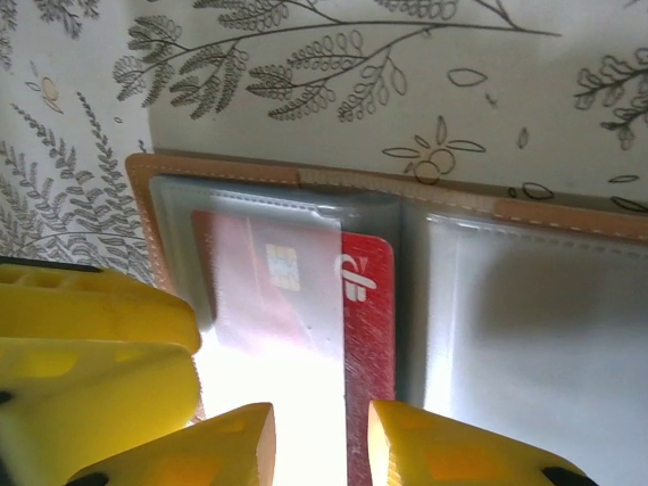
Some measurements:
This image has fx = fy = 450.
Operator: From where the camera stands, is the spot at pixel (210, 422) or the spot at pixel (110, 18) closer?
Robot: spot at pixel (210, 422)
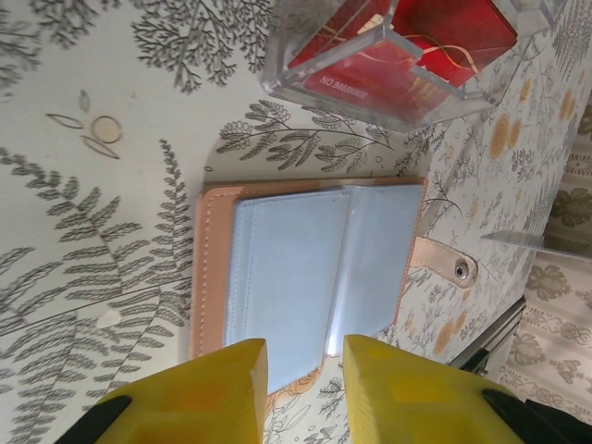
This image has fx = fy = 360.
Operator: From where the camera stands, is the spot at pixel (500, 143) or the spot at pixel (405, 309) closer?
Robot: spot at pixel (405, 309)
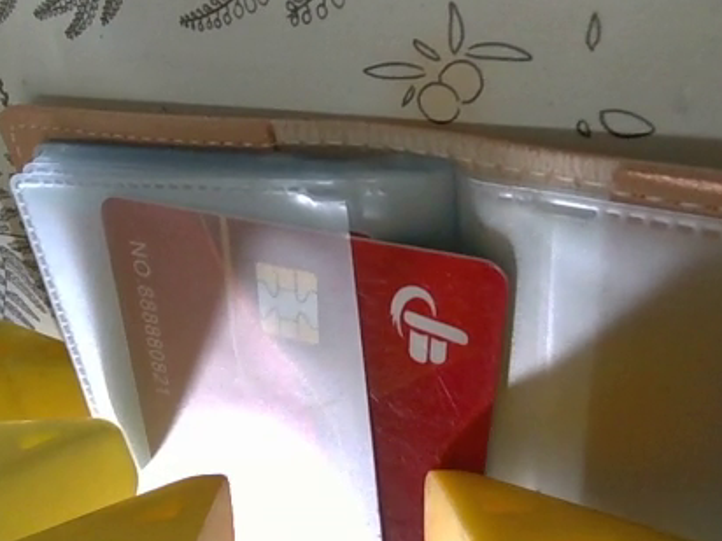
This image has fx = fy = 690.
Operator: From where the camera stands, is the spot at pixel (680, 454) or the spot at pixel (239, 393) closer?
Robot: spot at pixel (680, 454)
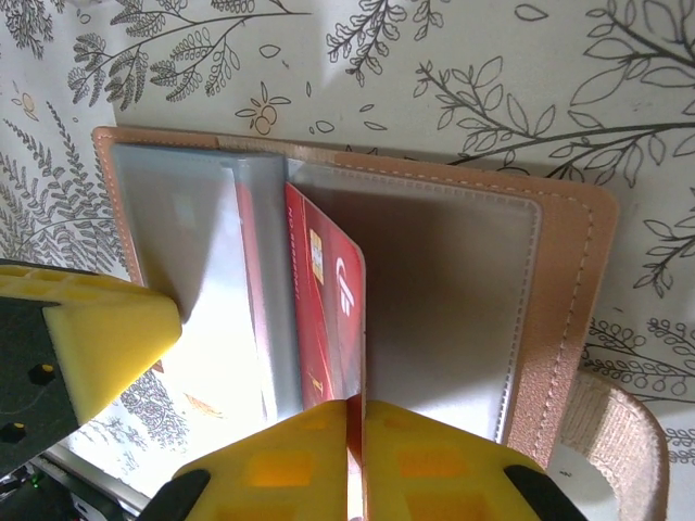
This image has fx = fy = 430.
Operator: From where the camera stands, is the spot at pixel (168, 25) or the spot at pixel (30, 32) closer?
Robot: spot at pixel (168, 25)
